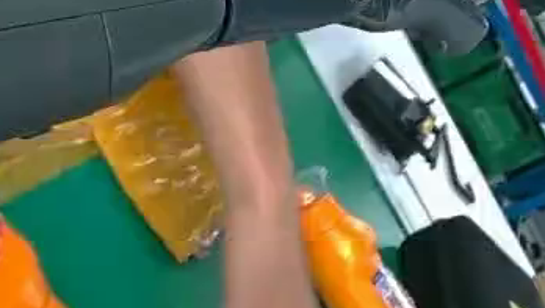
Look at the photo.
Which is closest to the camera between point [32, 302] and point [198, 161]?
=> Of point [32, 302] and point [198, 161], the lower depth value goes to point [32, 302].
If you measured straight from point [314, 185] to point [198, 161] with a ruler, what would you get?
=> Going straight from point [314, 185] to point [198, 161] covers 5.1 inches.
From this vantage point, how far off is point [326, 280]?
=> Seen from the camera, point [326, 280] lies at a depth of 24.4 inches.
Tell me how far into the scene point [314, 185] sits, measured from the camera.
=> From the lens, point [314, 185] is about 25.9 inches away.
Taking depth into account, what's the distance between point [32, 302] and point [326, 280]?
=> The distance separating point [32, 302] and point [326, 280] is roughly 13.5 inches.
